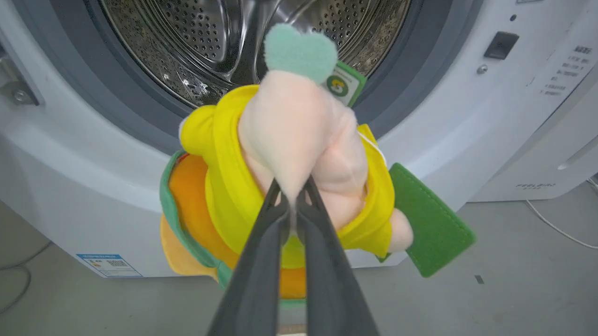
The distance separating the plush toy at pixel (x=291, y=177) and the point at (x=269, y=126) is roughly 0.02 meters.
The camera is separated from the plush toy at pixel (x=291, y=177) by 0.09 meters.
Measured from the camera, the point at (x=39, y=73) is 0.18 meters away.
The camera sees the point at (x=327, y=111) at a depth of 0.10 meters.
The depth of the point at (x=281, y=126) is 0.10 meters.
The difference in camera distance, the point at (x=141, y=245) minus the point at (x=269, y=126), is 0.25 meters.
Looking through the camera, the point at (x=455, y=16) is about 0.17 meters away.
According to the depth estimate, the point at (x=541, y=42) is 0.19 meters from the camera.
